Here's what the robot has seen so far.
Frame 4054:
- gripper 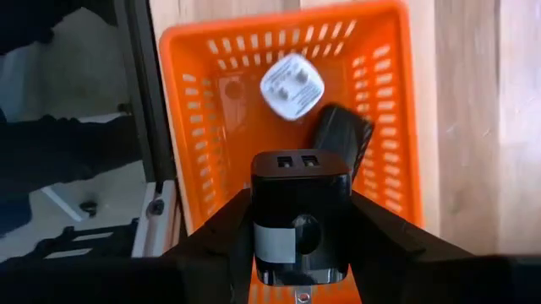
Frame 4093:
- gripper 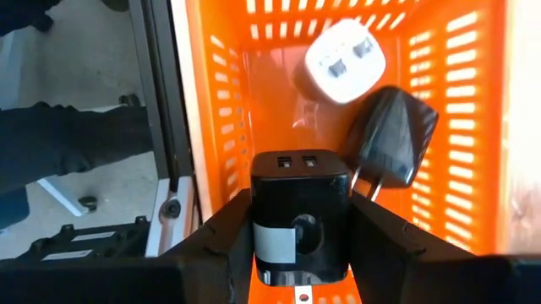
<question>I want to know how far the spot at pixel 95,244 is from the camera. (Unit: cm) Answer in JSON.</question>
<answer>{"value_cm": 28.4}</answer>
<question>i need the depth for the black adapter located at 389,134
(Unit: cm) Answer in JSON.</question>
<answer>{"value_cm": 12.3}</answer>
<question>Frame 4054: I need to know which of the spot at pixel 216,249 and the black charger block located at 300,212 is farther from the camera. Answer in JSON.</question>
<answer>{"value": "black charger block located at 300,212"}</answer>
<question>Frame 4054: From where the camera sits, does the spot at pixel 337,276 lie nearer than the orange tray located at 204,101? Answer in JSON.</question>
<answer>{"value": true}</answer>
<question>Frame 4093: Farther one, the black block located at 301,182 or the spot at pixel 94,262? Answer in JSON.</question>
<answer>{"value": "black block located at 301,182"}</answer>
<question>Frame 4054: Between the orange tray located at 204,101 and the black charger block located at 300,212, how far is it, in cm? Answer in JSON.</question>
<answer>{"value_cm": 10.2}</answer>
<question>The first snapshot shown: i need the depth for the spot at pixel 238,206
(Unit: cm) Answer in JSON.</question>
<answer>{"value_cm": 8.7}</answer>
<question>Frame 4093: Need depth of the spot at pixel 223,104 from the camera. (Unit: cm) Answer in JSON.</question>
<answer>{"value_cm": 11.2}</answer>
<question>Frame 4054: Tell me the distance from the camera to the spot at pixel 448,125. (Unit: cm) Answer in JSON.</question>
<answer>{"value_cm": 19.3}</answer>
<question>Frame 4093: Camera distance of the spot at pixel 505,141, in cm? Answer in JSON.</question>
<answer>{"value_cm": 10.2}</answer>
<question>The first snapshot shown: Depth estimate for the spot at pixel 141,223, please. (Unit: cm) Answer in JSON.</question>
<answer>{"value_cm": 17.0}</answer>
